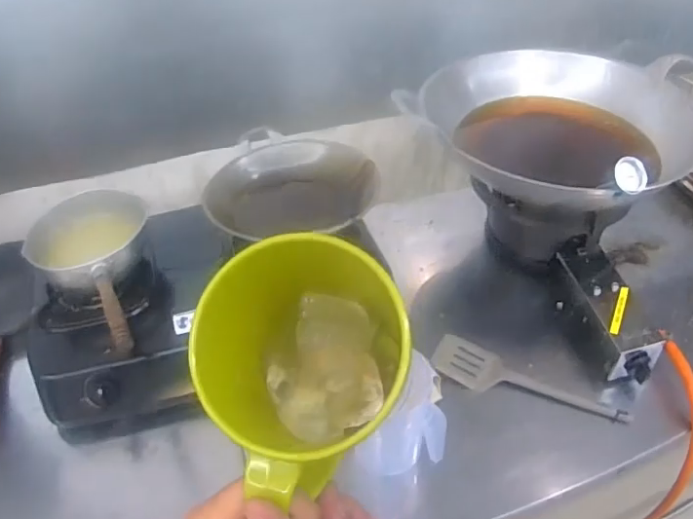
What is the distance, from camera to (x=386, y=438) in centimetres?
76.3

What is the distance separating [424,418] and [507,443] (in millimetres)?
341

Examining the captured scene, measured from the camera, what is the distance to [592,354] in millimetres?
897

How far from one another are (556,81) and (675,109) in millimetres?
242

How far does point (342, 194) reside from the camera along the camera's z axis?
952 millimetres

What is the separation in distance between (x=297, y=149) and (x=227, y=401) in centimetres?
82.9

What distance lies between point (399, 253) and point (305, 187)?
0.26 m

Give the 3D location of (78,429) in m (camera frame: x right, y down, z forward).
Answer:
(-0.413, 0.270, 0.834)

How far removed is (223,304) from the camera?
23.7 cm

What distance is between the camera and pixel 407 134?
4.822 feet

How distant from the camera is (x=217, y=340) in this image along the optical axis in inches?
9.31

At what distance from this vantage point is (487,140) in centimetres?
106.7

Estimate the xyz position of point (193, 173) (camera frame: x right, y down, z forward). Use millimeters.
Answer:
(-358, -195, 1363)

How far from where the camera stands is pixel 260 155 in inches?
41.68

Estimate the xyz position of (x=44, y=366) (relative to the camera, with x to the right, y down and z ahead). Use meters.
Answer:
(-0.462, 0.174, 0.827)

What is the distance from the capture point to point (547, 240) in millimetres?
1038
